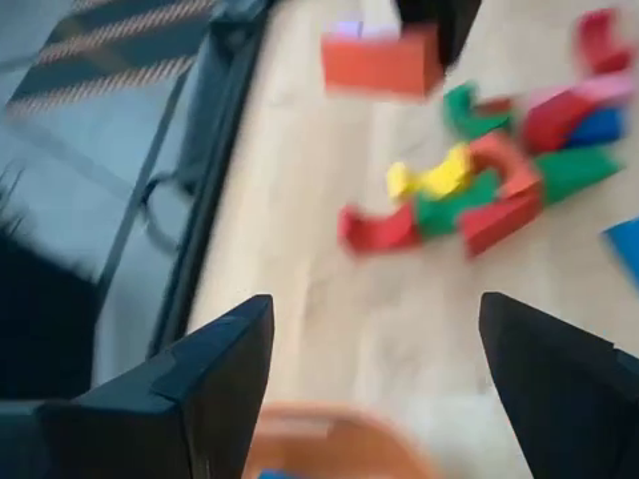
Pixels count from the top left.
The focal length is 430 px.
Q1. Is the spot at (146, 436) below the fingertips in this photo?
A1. Yes.

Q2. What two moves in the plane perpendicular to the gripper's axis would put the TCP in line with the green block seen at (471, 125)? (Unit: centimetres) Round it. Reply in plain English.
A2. To center the green block seen at (471, 125) on the tool axis, the gripper moves 10 cm to the right and 3 cm up.

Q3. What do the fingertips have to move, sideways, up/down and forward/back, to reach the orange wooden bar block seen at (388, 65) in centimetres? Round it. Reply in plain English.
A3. 1 cm to the right, 7 cm up and 13 cm forward to get there.

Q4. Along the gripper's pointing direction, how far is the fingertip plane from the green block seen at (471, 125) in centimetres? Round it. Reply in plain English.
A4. 27 cm.

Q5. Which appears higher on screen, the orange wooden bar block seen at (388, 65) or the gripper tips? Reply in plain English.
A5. The orange wooden bar block seen at (388, 65) is higher in the shot.

